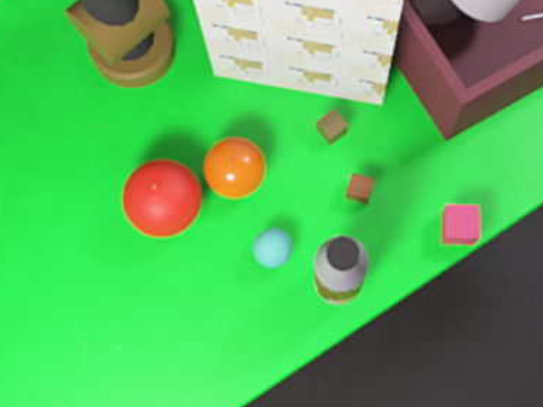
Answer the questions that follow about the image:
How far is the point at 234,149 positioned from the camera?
3.101 ft

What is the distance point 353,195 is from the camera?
0.964 m

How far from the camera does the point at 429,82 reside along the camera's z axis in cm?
94.4

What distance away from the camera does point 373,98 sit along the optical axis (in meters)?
1.000

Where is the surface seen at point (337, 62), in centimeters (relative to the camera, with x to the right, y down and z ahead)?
(6.8, -14.5, 92.4)

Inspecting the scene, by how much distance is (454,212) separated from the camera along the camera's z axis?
3.088 feet

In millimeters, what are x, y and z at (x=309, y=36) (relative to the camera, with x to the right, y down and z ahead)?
(38, -163, 877)

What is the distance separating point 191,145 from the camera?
1.011 metres

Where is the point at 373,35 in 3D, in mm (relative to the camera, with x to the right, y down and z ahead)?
(96, -159, 844)

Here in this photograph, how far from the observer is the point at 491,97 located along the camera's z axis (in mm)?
921

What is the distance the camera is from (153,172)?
92.9cm

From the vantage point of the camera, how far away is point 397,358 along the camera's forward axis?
5.831 feet
